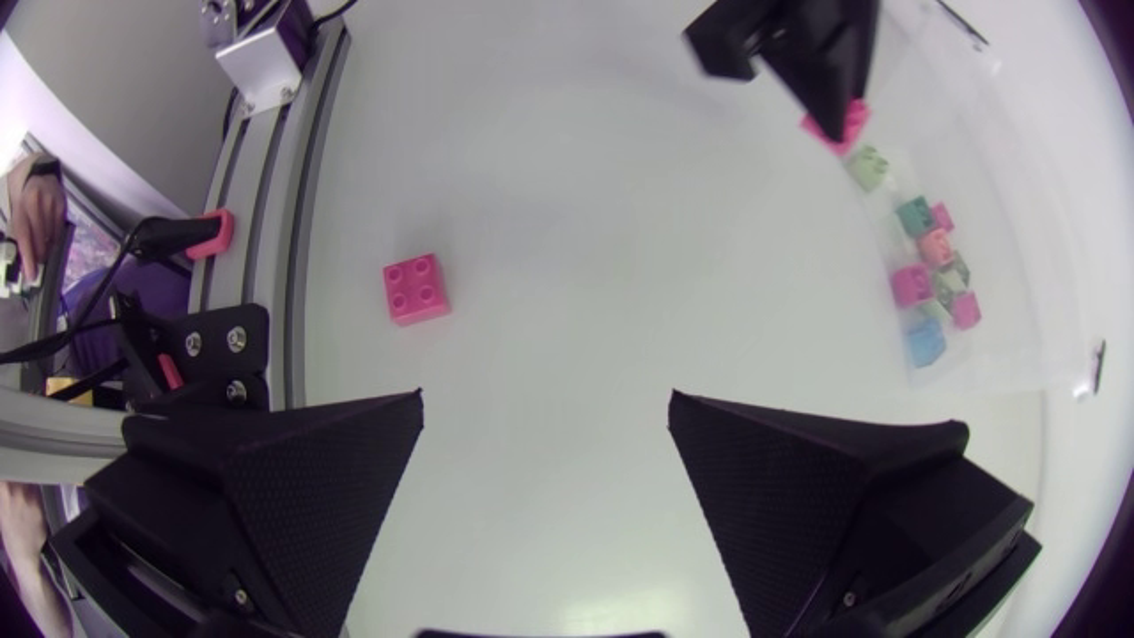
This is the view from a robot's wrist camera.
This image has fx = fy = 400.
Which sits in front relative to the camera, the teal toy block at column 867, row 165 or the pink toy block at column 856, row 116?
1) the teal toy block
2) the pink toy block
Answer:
2
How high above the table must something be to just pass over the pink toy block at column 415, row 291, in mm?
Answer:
23 mm
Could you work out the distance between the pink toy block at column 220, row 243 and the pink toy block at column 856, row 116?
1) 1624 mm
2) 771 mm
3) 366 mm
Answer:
3
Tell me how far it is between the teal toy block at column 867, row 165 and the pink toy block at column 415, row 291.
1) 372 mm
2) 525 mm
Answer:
1
